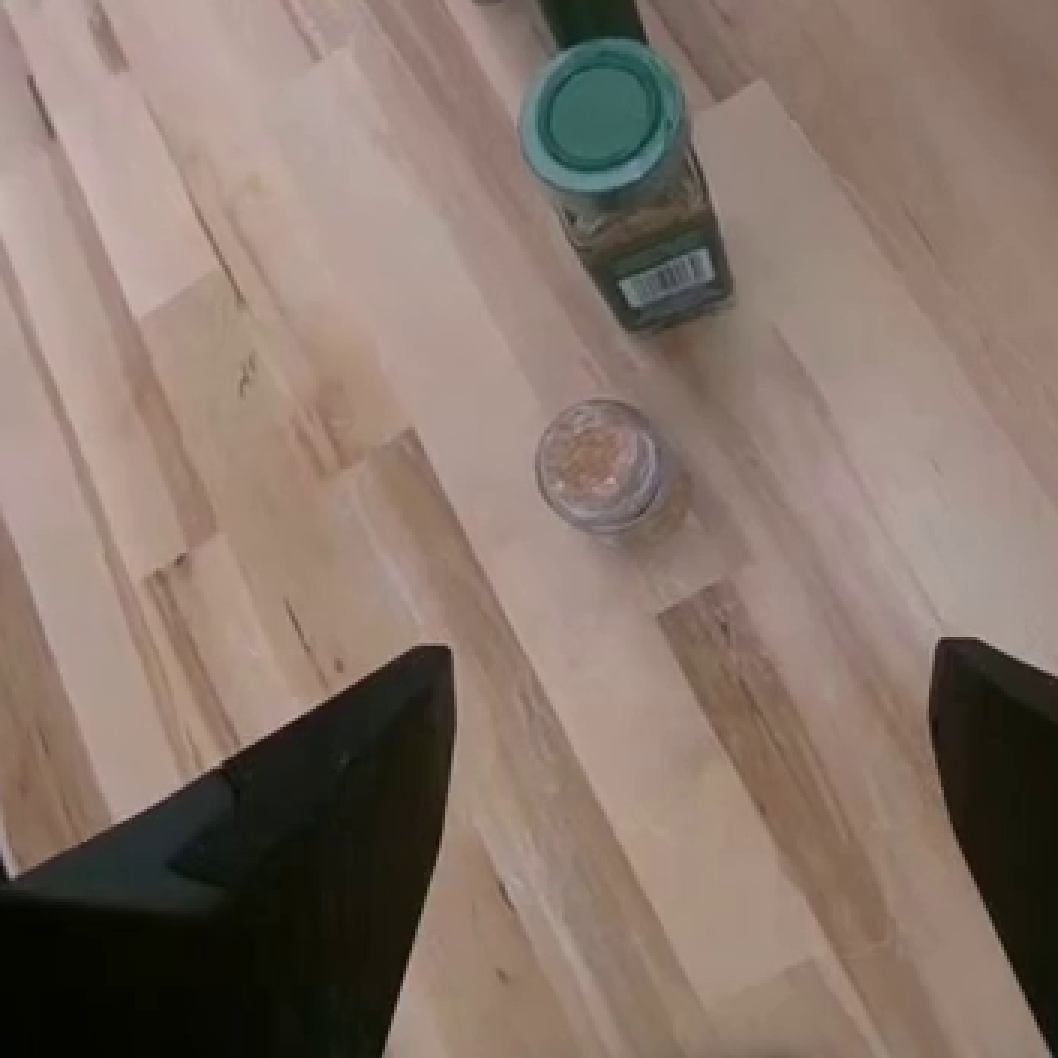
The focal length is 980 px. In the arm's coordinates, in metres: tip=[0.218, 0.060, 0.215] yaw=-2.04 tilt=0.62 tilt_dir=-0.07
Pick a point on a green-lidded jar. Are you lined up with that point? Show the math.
Green-lidded jar: pixel (605, 112)
Going straight down, the gripper lands at: (822, 710)
Gap right in the image ≈ -0.043 m
Gap up in the image ≈ 0.152 m
Image right, in the arm's axes = (cos(yaw), sin(yaw)) = (cos(-2.04), sin(-2.04)) = (-0.452, -0.892)
Image up, in the arm's axes = (-sin(yaw), cos(yaw)) = (0.892, -0.452)
Move = gap right · image right + gap up · image up = -0.043 · (-0.452, -0.892) + 0.152 · (0.892, -0.452) = (0.155, -0.030) m
Target = tip + move = (0.218, 0.060) + (0.155, -0.030) = (0.373, 0.030) m
Distance to move = √(0.155² + (-0.030)²) = 0.158 m
Lined up (within 0.02 m)? 0.158 ≥ 0.02, so no
